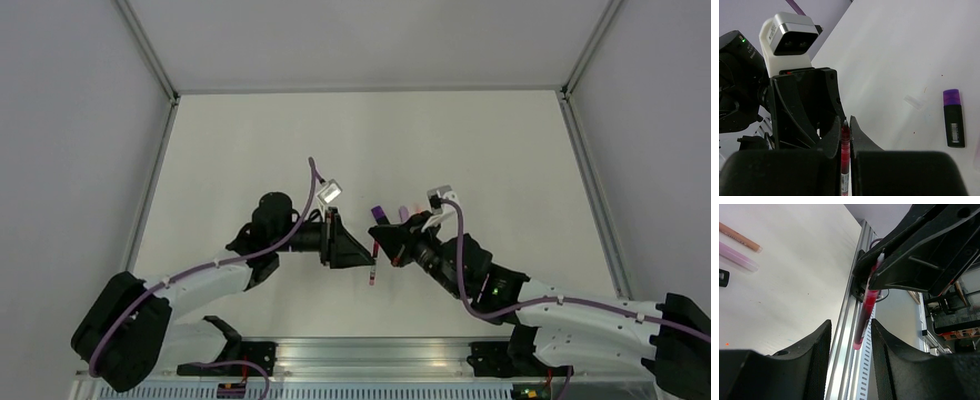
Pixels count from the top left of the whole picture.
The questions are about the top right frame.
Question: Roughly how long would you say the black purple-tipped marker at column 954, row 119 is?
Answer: 105 millimeters

